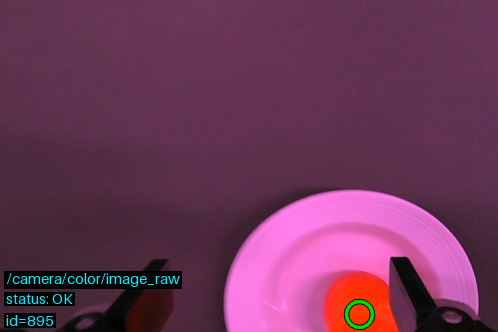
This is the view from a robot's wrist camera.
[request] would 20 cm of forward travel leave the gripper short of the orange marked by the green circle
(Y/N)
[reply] N.
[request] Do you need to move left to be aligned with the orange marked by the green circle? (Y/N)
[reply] N.
